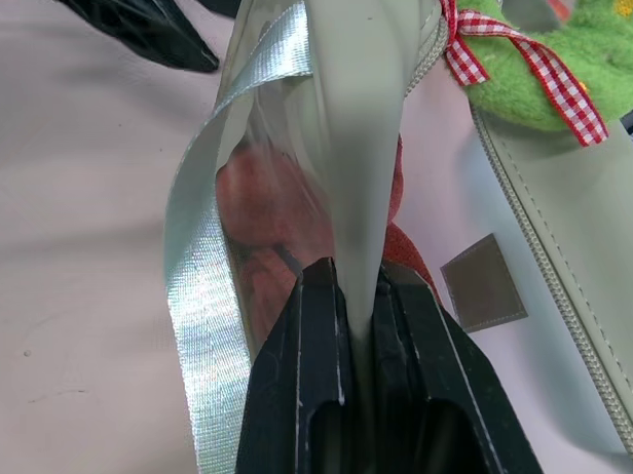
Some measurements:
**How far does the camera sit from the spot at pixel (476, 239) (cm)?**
Around 28.0 centimetres

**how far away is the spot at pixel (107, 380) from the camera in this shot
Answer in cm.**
Around 17.1 centimetres

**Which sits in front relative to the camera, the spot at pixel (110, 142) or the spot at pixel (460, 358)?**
The spot at pixel (460, 358)

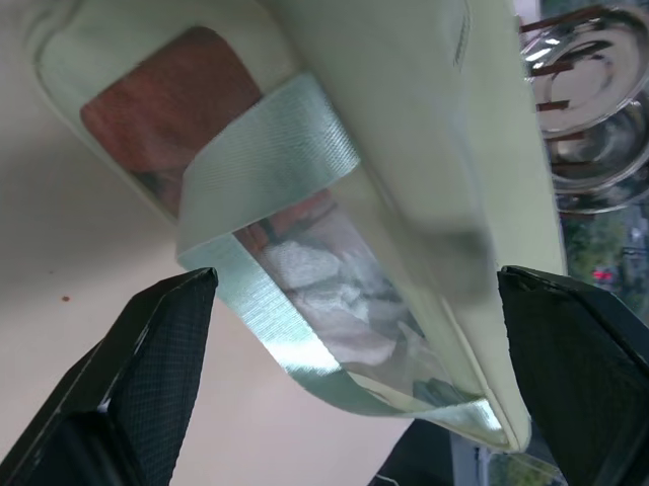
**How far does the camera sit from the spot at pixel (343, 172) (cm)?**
Around 8.8 centimetres

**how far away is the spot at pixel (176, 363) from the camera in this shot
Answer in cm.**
Around 7.7 centimetres

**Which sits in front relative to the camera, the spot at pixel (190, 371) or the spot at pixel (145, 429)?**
The spot at pixel (145, 429)

